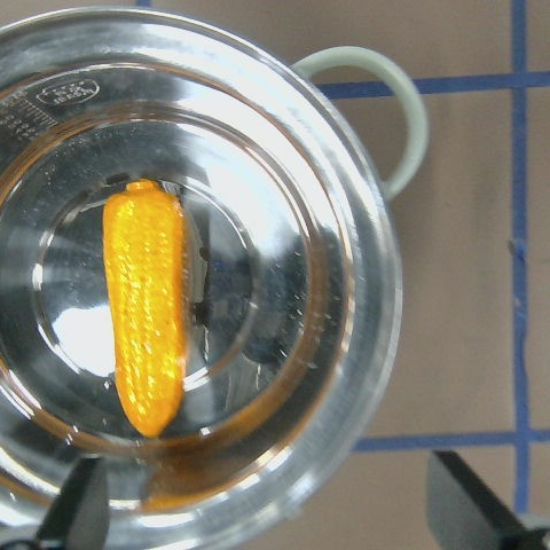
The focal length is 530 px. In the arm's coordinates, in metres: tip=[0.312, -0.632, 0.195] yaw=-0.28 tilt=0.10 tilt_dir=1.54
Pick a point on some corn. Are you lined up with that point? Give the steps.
Corn: pixel (143, 217)
Where the gripper would land: (252, 379)
Offset right in the image ≈ -0.055 m
Offset up in the image ≈ 0.089 m
Image right, in the arm's axes = (cos(yaw), sin(yaw)) = (cos(-0.28), sin(-0.28)) = (0.961, -0.276)
Image up, in the arm's axes = (-sin(yaw), cos(yaw)) = (0.276, 0.961)
Move = offset right × image right + offset up × image up = -0.055 × (0.961, -0.276) + 0.089 × (0.276, 0.961) = (-0.028, 0.101) m
Target = tip + move = (0.312, -0.632) + (-0.028, 0.101) = (0.284, -0.531) m
Distance to move = √((-0.028)² + 0.101²) = 0.105 m
Lined up (within 0.02 m)? 0.105 ≥ 0.02, so no
